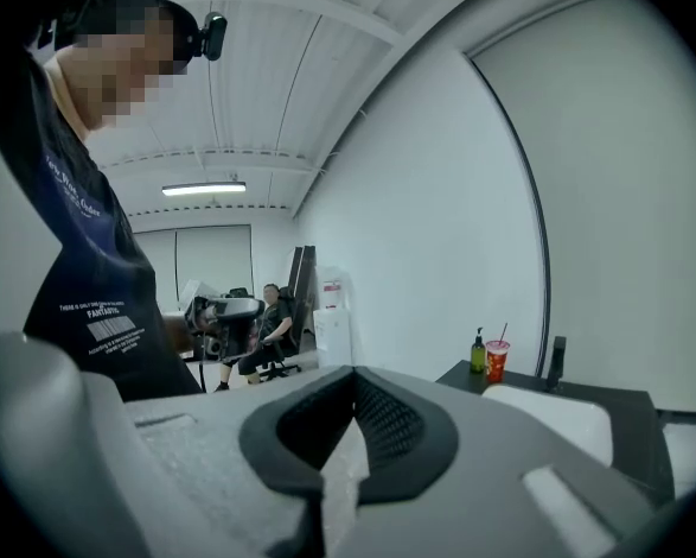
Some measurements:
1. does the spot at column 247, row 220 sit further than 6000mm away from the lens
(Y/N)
N
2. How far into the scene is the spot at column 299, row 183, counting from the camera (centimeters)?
280.9cm
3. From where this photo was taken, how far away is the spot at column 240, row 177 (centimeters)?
230.2cm
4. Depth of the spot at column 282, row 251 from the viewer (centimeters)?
378.7cm
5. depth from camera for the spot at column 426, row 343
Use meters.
1.004m
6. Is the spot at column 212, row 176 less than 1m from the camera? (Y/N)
N
